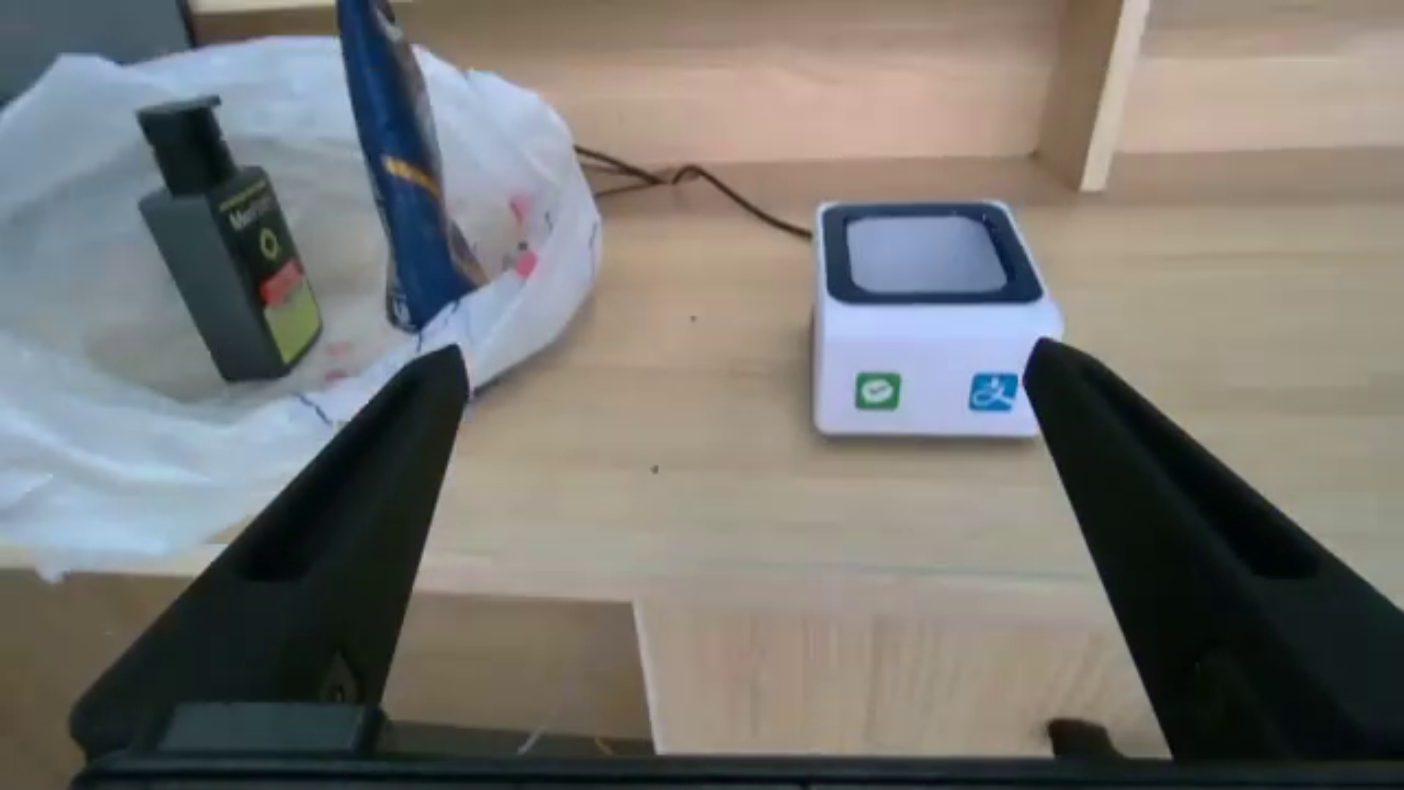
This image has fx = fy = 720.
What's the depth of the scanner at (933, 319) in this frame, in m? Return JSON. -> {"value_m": 0.291}
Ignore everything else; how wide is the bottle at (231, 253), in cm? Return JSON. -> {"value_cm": 6.1}
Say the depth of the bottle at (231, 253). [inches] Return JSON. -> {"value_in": 13.8}
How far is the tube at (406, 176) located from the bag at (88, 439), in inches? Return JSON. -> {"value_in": 6.9}
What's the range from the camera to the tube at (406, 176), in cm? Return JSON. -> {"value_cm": 31.2}
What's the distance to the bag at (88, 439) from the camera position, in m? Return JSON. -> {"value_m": 0.304}
